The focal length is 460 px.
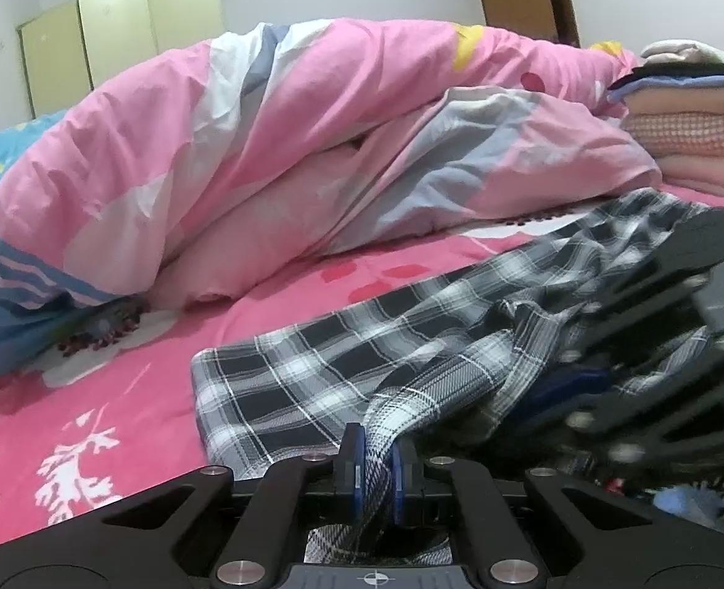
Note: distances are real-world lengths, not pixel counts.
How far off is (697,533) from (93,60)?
7.771 ft

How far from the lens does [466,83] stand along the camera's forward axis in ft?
1.953

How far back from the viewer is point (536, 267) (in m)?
0.368

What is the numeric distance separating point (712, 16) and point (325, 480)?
6.273ft

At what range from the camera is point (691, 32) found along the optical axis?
3.967 ft

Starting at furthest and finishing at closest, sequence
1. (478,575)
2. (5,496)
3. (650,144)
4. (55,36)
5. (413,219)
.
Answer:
(55,36) > (650,144) > (413,219) > (5,496) > (478,575)

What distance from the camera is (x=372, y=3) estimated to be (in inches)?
92.16

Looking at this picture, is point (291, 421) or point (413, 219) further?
point (413, 219)

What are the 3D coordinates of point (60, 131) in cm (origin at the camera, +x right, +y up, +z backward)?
(-30.0, 16.8, -37.2)

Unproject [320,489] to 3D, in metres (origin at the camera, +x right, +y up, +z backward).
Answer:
(-0.010, -0.046, -0.102)

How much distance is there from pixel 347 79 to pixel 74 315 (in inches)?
16.54

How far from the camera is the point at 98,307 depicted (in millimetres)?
528

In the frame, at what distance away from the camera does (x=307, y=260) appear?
1.873ft

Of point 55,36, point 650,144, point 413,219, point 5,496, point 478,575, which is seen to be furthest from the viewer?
point 55,36

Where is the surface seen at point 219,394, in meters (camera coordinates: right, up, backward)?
(-0.093, -0.064, -0.286)

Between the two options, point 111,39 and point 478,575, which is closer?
point 478,575

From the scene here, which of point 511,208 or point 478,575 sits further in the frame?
point 511,208

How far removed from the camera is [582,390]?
0.544 feet

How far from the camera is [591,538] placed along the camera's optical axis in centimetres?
6.2

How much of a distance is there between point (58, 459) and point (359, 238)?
0.418 m

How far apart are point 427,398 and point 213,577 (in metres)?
0.117

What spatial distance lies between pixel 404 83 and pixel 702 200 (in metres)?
0.477

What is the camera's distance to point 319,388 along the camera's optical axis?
0.914 feet
